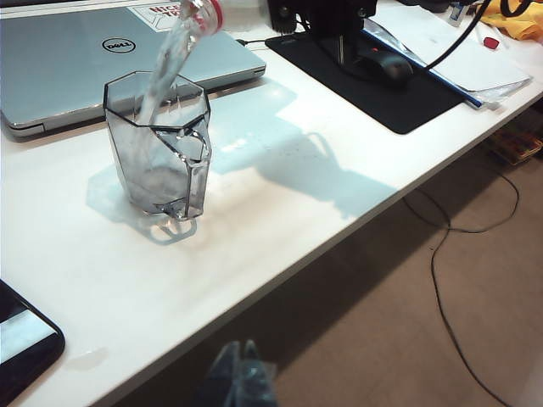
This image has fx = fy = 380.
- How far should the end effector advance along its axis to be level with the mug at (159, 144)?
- 0.202 m along the approach axis.
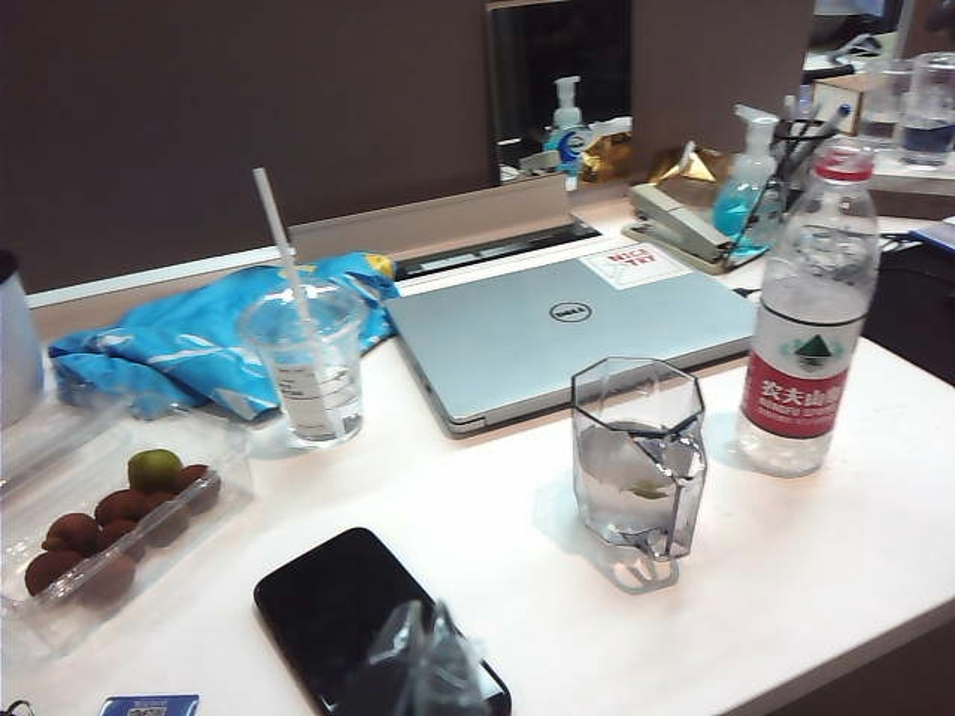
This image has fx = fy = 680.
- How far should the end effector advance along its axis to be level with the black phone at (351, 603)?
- 0.215 m along the approach axis.
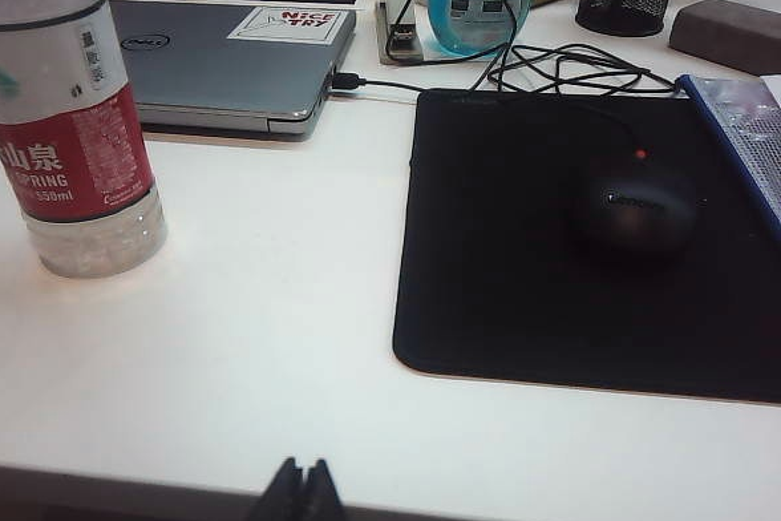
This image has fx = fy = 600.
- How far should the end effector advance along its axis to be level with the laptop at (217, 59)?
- 0.421 m along the approach axis.
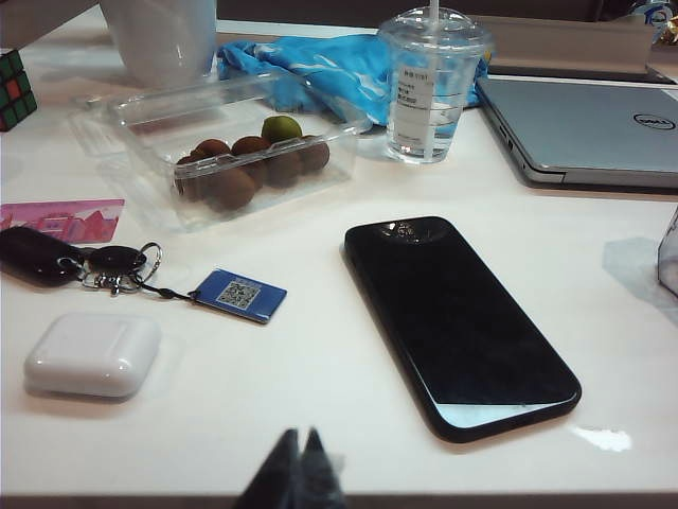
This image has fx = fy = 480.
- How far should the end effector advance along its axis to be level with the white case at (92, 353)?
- 0.109 m along the approach axis.
